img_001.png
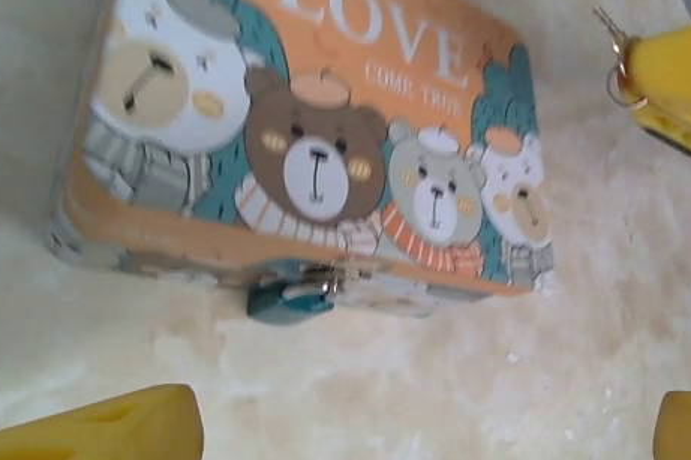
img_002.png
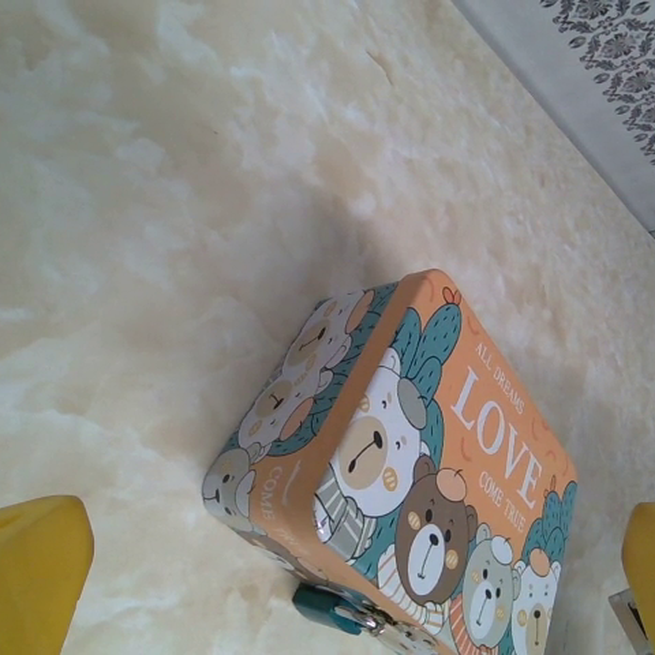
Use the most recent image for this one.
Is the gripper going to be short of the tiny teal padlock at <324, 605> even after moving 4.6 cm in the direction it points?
yes
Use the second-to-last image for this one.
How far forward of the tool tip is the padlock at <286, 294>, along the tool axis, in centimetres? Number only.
10.6
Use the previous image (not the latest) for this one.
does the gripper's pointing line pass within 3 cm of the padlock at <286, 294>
no
